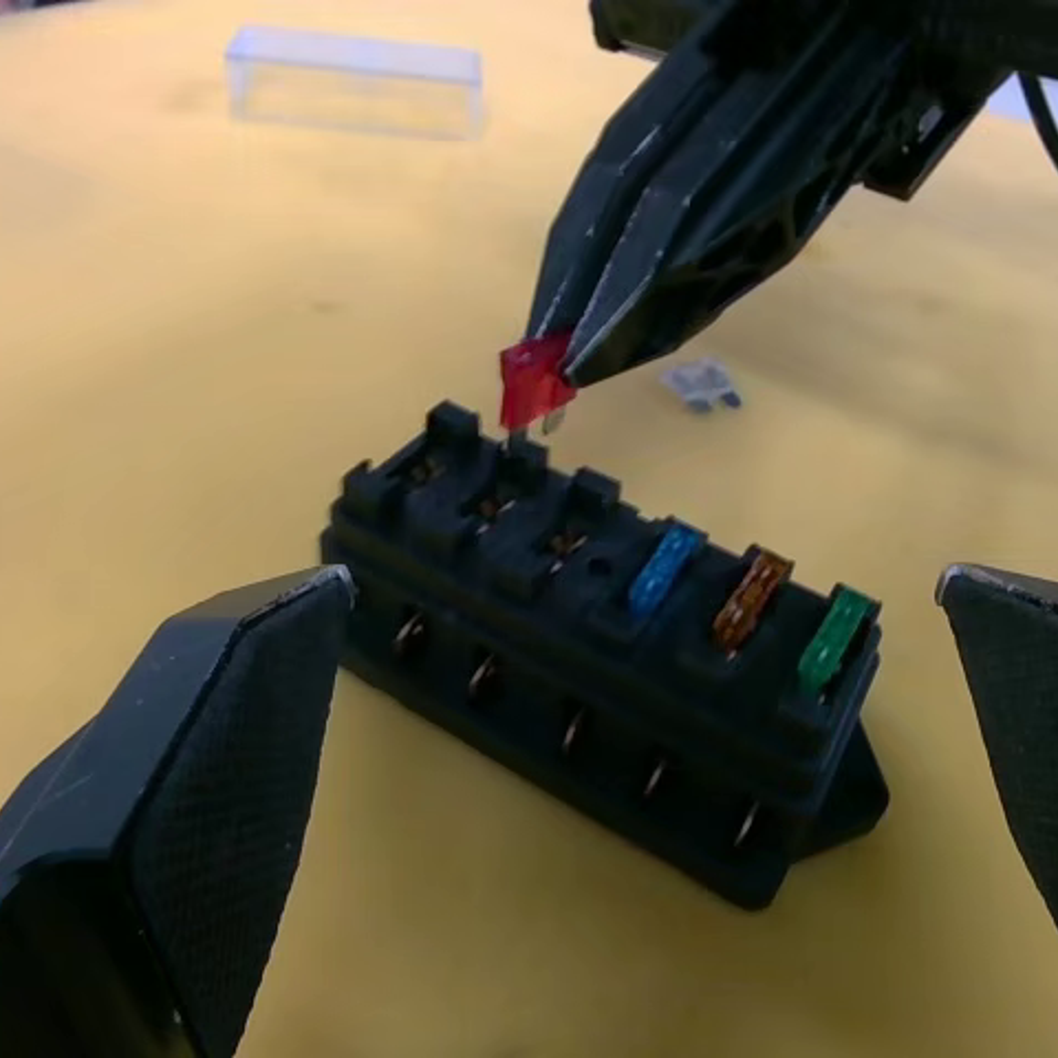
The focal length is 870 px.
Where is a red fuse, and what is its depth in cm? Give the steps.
Location: (534, 380)
Endpoints: (530, 340), (539, 421)
Apparent size = sqrt((539 - 530)**2 + (421 - 340)**2) = 81 px
Real size ~ 1.3 cm
Distance = focal length * real size / apparent size = 870 * 1.3 / 81 = 14.0 cm
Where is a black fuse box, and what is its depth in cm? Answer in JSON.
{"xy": [598, 671], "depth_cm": 13.4}
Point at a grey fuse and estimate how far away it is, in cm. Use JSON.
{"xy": [699, 391], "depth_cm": 24.3}
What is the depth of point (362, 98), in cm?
34.7
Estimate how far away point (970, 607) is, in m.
0.096
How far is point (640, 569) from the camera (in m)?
0.140
